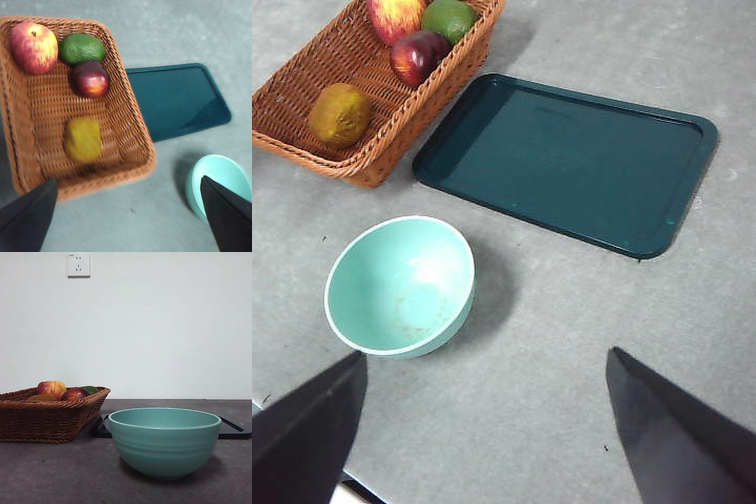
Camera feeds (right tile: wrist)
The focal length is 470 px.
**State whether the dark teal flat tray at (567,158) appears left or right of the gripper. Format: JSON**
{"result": "right"}

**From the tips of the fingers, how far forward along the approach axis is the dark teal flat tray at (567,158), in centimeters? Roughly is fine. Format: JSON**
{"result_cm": 35}

